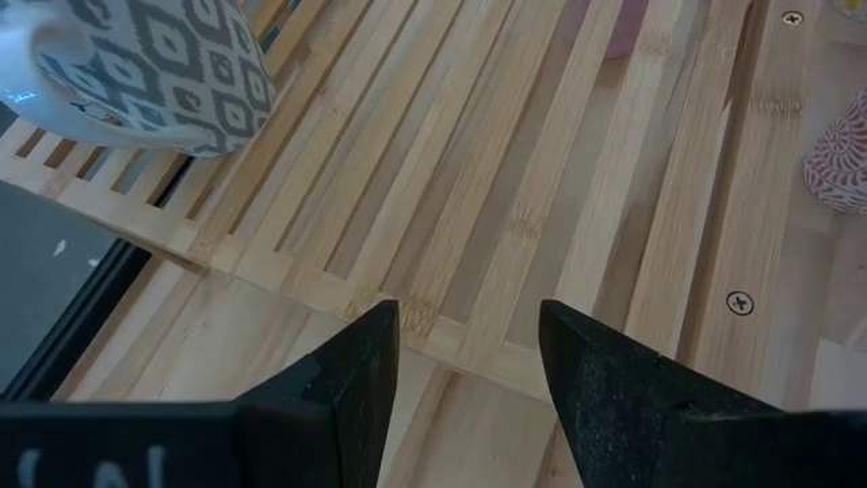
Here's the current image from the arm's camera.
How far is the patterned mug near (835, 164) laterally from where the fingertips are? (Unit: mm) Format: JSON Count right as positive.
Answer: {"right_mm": 267}
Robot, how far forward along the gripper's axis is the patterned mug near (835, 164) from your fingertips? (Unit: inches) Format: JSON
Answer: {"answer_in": 8.2}
